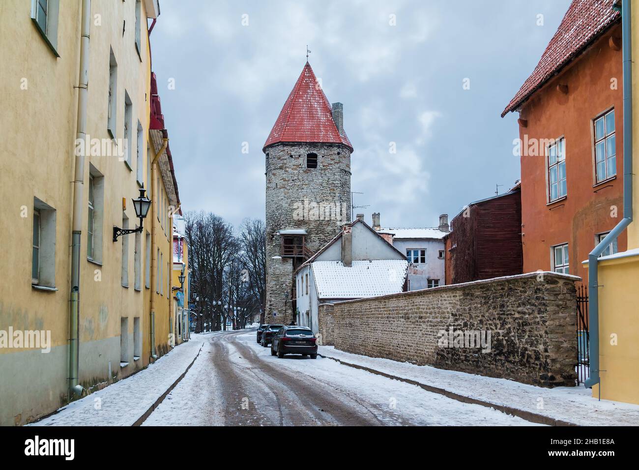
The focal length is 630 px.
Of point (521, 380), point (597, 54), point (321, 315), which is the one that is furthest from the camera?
point (321, 315)

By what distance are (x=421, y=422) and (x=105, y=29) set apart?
9.75m

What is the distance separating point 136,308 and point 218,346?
69.6 feet

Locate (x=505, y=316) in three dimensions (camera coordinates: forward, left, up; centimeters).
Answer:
(1358, -399, -175)

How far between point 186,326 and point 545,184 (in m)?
41.0

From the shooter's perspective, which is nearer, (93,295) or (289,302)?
(93,295)

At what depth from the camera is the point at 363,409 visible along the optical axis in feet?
33.1

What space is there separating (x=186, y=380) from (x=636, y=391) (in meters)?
10.5

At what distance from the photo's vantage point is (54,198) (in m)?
9.31

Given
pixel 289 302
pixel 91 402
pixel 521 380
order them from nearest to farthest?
pixel 91 402
pixel 521 380
pixel 289 302

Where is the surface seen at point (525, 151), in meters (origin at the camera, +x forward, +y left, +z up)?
(20.16, -6.59, 2.66)

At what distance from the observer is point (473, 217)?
22688 millimetres

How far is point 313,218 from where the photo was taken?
57781 millimetres

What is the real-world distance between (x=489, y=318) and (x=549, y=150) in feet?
22.0

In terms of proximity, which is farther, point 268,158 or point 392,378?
point 268,158

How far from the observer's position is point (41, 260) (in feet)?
30.5

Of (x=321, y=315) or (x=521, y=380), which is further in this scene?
(x=321, y=315)

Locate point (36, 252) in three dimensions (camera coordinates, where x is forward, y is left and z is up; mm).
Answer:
(9141, 4105, -253)

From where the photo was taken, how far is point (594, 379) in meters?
10.5

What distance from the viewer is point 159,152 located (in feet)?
69.8

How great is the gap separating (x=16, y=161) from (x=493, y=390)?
9.06 meters

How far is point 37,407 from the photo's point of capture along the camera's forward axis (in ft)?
27.7

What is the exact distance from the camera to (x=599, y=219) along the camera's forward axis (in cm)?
1528
